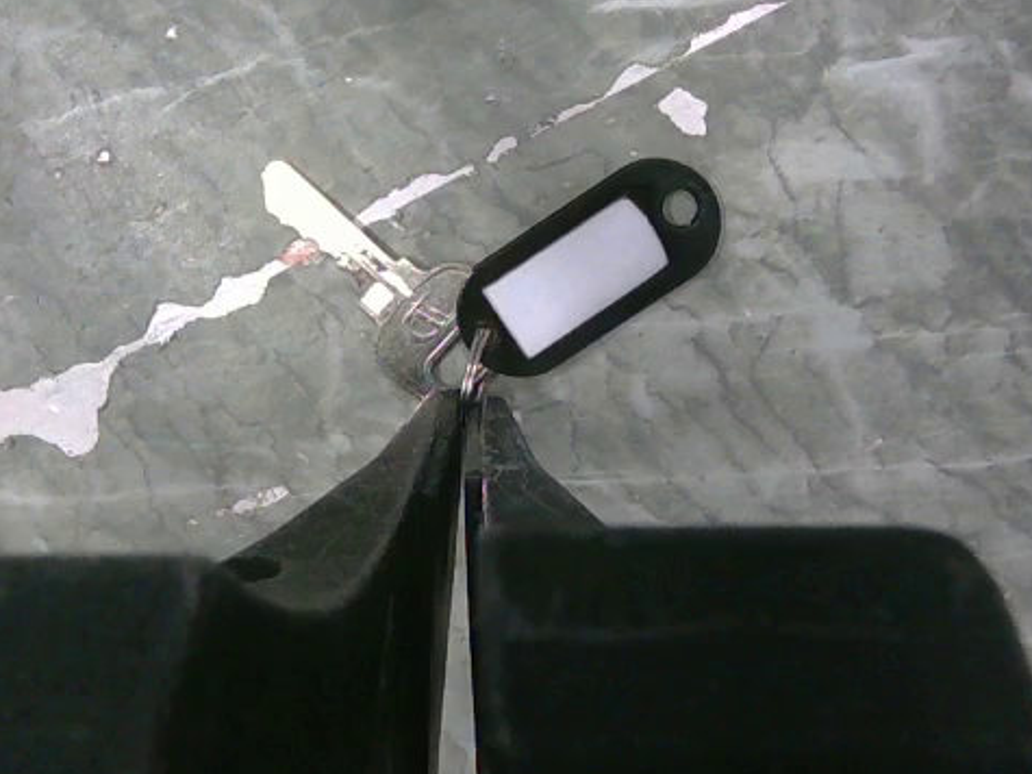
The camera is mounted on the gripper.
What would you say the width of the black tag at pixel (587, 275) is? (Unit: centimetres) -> ~2.2 centimetres.
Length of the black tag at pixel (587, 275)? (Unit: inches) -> ~1.7 inches.
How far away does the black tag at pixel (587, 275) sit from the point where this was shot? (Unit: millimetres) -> ~147 millimetres.
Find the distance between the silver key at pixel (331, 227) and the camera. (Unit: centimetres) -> ~15.0 centimetres.
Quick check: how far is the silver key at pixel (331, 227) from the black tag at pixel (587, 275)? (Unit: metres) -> ~0.045 metres.
